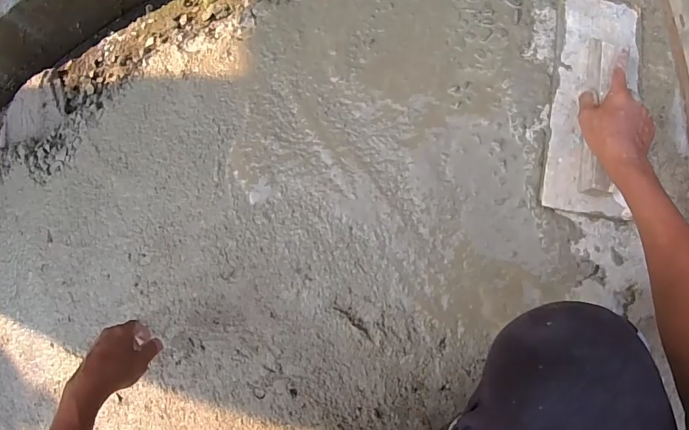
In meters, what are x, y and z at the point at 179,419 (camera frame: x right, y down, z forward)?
(-0.275, 0.318, 0.641)

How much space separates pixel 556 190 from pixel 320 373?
16.03 inches

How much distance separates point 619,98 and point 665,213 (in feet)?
0.504

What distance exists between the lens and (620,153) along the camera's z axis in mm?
437

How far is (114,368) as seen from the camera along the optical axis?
0.456 metres

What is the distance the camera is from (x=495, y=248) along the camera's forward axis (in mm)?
581

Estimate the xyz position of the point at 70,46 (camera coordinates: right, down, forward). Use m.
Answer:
(-0.957, -0.572, 1.269)

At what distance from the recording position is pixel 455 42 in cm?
60.9

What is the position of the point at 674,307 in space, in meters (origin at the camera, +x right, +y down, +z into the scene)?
(0.315, 0.089, 0.346)

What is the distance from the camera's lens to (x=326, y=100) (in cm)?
63.7

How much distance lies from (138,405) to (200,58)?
57.8 cm

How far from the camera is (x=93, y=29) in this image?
1.252 metres

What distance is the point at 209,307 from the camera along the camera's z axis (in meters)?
0.646

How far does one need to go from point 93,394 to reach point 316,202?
0.383 metres

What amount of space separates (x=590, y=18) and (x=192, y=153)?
0.626 metres

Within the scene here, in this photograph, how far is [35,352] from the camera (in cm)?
71.7

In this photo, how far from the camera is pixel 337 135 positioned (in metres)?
0.629
